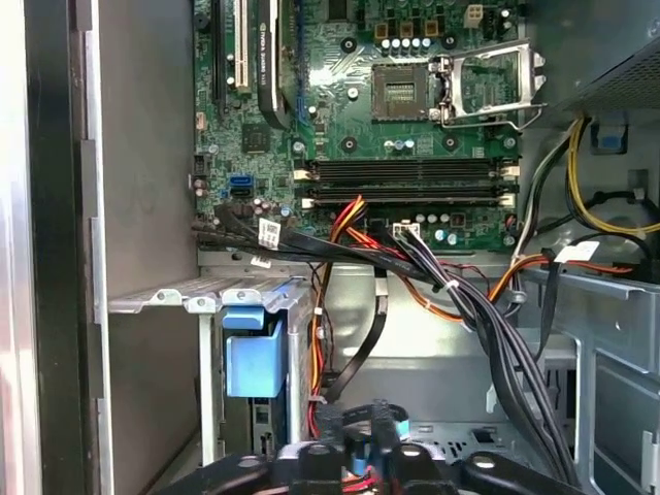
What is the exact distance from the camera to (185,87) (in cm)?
30.6

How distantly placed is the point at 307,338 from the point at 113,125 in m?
0.157

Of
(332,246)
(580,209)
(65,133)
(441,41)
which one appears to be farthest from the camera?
(441,41)

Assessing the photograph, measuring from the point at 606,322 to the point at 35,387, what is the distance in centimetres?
25.6

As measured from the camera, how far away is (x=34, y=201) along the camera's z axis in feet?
0.535

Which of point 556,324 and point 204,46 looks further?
point 204,46

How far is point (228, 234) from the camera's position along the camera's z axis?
10.35 inches

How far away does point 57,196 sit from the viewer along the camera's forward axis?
0.162 m

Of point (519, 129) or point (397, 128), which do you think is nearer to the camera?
point (519, 129)

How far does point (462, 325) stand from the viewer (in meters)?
0.322

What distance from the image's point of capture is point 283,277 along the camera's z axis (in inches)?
12.45

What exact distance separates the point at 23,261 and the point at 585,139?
35.7cm

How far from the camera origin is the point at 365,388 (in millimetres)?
332

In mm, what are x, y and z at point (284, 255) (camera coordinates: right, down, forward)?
(-27, 2, 251)

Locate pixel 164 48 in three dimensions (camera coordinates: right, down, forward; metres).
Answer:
(-0.109, -0.135, 0.271)

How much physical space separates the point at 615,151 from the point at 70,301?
36.1 centimetres

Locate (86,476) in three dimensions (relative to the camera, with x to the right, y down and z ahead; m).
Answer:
(-0.100, 0.093, 0.168)

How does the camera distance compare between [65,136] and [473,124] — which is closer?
[65,136]

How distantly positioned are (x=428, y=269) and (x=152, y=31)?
8.93 inches

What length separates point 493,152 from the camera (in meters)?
0.300

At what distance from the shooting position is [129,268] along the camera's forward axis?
0.228 metres

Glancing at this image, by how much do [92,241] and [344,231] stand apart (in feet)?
0.490

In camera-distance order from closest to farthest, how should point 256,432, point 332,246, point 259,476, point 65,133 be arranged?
1. point 259,476
2. point 65,133
3. point 256,432
4. point 332,246
